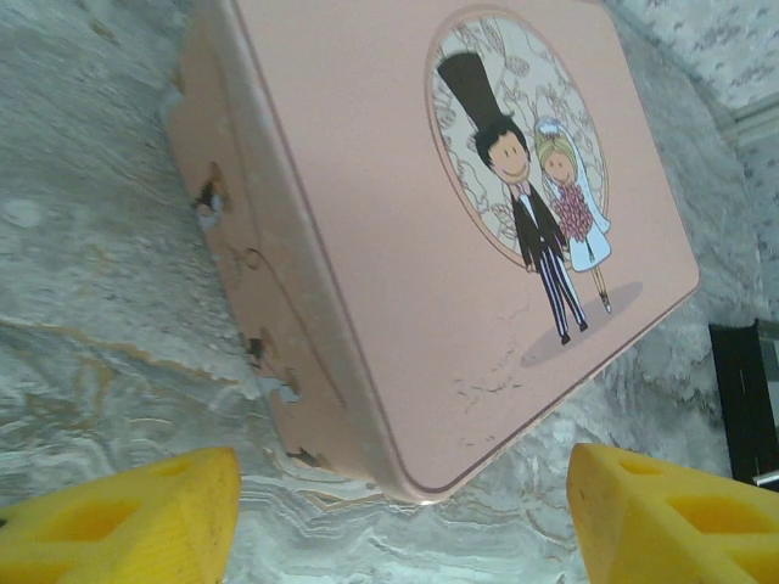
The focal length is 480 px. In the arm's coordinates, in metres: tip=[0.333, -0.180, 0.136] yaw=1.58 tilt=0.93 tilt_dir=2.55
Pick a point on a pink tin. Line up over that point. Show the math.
Pink tin: at (433, 206)
Going straight down, the gripper lands at: (215, 450)
Offset right in the image ≈ 0.038 m
Offset up in the image ≈ 0.081 m
Image right, in the arm's axes = (cos(yaw), sin(yaw)) = (cos(1.58), sin(1.58)) = (-0.009, 1.000)
Image up, in the arm's axes = (-sin(yaw), cos(yaw)) = (-1.000, -0.009)
Move = offset right × image right + offset up × image up = 0.038 × (-0.009, 1.000) + 0.081 × (-1.000, -0.009) = (-0.081, 0.037) m
New position = tip + move = (0.333, -0.180) + (-0.081, 0.037) = (0.252, -0.143) m
Distance to move = √((-0.081)² + 0.037²) = 0.089 m
Lined up before the move (within 0.02 m)? 0.089 ≥ 0.02, so no
